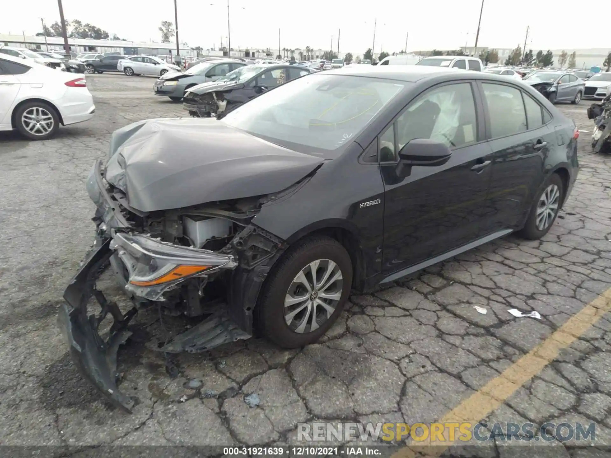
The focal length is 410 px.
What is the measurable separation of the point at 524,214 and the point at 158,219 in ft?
11.4

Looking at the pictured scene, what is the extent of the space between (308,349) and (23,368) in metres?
1.68

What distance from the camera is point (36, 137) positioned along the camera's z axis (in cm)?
793

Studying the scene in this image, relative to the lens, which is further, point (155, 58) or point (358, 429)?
point (155, 58)

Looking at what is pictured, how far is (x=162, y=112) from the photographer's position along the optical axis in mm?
12281

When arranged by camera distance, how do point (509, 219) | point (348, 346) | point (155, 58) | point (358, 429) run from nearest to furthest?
1. point (358, 429)
2. point (348, 346)
3. point (509, 219)
4. point (155, 58)

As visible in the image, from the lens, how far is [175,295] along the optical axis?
226 cm

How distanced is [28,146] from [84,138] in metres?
1.05

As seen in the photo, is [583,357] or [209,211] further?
[583,357]

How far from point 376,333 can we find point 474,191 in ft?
4.70

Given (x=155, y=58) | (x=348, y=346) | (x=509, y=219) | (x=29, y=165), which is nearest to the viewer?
(x=348, y=346)

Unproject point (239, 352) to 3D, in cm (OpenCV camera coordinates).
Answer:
(-42, 78, 261)

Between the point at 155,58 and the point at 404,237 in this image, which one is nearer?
the point at 404,237

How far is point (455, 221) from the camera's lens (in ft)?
10.8

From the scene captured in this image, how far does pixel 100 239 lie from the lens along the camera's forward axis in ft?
9.28

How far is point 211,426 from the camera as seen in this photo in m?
2.08

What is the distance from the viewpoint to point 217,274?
2266 millimetres

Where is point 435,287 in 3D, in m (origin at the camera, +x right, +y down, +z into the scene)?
(1.11, 0.50, 3.49)

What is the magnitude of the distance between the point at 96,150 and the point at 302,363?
6623mm

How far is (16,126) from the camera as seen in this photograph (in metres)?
7.69

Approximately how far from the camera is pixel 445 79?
124 inches

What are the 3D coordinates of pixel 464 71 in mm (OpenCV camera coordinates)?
(1348, -1340, 3480)

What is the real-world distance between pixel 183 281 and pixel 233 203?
52cm
